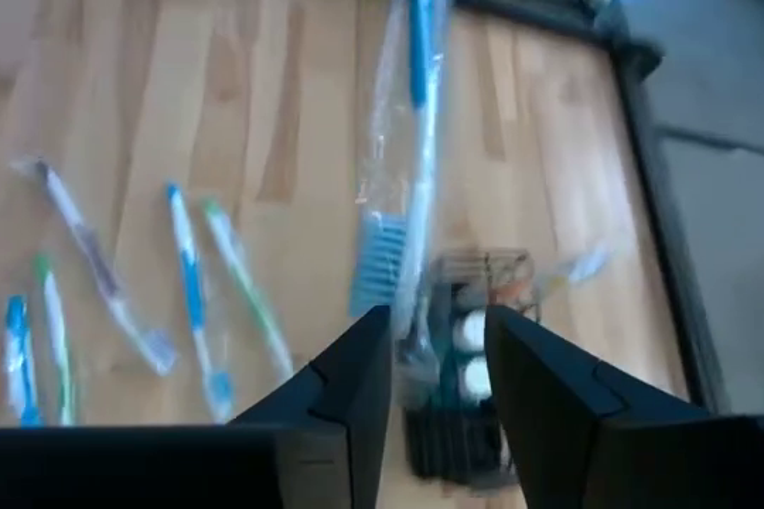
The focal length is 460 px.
### Looking down the gripper's axis, how far ahead of the tips is the plastic-wrapped toothbrush at pixel (153,344)? Reply in plain English.
0.183 m or so.

### Relative to the gripper, how far over to the left or right is the plastic-wrapped toothbrush at pixel (153,344)? Reply in plain English.
0.187 m left or so.

